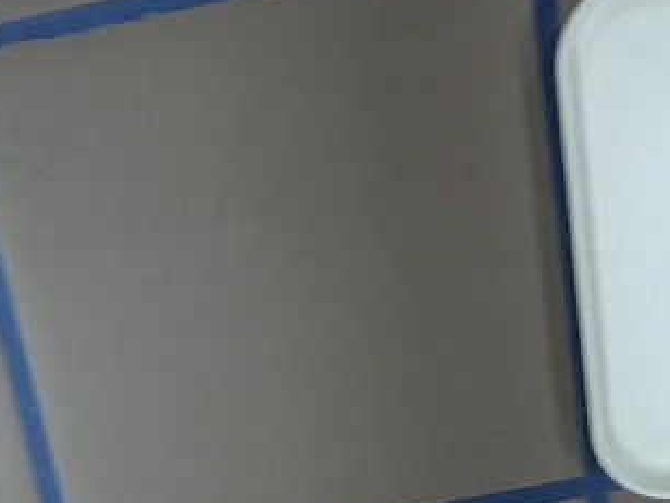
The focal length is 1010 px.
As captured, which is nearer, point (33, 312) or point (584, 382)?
point (33, 312)

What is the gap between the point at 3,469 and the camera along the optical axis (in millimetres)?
434

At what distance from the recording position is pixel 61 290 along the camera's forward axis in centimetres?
41.9

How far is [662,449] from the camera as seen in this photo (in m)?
0.457

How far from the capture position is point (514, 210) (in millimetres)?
429

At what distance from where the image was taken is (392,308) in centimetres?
43.4

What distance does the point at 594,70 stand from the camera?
418mm

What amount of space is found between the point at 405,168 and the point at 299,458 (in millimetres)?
135

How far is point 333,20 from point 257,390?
0.158 metres

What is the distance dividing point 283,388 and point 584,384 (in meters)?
0.130

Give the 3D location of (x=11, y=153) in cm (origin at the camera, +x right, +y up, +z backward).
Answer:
(-13.2, 4.0, -40.5)

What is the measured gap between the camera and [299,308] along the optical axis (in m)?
0.430

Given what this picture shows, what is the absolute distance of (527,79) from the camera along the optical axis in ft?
1.371

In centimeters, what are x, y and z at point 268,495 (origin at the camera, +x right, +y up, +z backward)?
(-2.9, -10.9, -44.7)

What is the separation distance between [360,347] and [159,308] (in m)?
0.087

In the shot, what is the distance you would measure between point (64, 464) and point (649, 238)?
0.880 feet

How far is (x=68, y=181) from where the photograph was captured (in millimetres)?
409

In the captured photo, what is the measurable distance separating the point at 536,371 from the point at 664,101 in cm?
12.2

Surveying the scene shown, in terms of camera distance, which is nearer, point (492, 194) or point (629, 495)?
point (492, 194)

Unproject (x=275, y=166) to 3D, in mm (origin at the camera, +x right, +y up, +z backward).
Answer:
(-25, 35, -416)
